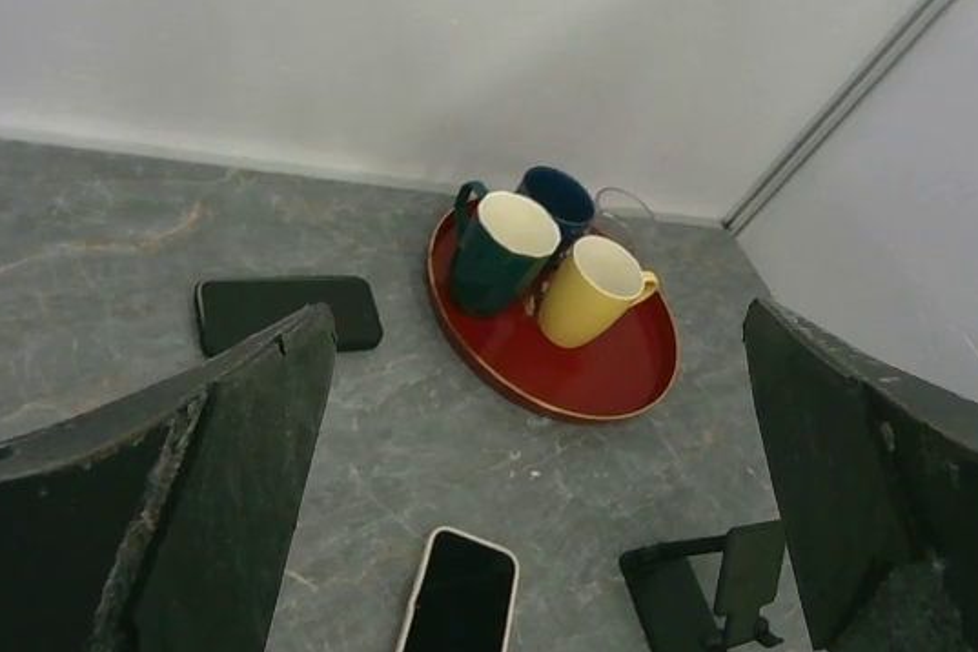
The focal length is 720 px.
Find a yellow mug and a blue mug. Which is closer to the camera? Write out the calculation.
Yellow mug: pixel (600, 283), depth: about 70.4 cm
Blue mug: pixel (547, 184), depth: about 81.2 cm
Depths: 70.4 < 81.2
Answer: yellow mug
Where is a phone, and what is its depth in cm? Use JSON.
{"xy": [458, 620], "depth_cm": 49.9}
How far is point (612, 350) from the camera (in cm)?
78.1
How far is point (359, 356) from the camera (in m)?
0.62
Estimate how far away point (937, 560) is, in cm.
7.7
